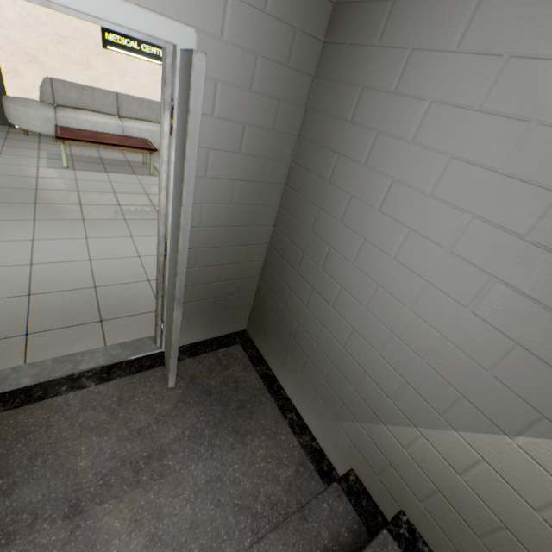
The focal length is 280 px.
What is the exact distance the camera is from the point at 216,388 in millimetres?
2211

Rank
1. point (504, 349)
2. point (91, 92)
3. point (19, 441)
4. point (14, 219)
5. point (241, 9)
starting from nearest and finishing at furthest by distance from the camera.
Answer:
point (504, 349) < point (241, 9) < point (19, 441) < point (14, 219) < point (91, 92)

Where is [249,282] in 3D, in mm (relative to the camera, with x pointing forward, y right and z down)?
(2445, -233, 57)

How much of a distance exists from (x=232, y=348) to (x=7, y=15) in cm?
762

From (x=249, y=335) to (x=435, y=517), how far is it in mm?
1848

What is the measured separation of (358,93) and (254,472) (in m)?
2.33

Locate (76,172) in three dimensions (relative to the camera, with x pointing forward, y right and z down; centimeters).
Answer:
(491, -356, -185)

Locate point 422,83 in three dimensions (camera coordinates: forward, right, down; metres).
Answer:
(1.18, 0.63, -0.83)

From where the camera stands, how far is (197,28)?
4.12 feet

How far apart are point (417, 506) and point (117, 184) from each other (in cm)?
576

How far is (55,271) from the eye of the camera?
111 inches

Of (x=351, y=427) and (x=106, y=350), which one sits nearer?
(x=351, y=427)

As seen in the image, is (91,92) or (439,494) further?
(91,92)

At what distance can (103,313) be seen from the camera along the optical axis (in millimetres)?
2533

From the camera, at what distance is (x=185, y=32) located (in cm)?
124

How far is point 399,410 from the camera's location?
4.81ft

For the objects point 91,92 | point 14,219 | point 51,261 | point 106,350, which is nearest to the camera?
point 106,350

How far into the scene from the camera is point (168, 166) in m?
1.58

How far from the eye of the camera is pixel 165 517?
4.96 feet

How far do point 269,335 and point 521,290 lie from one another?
1.80 meters

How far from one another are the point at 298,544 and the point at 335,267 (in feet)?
4.90

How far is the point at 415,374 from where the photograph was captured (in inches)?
53.9

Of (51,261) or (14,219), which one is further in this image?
(14,219)
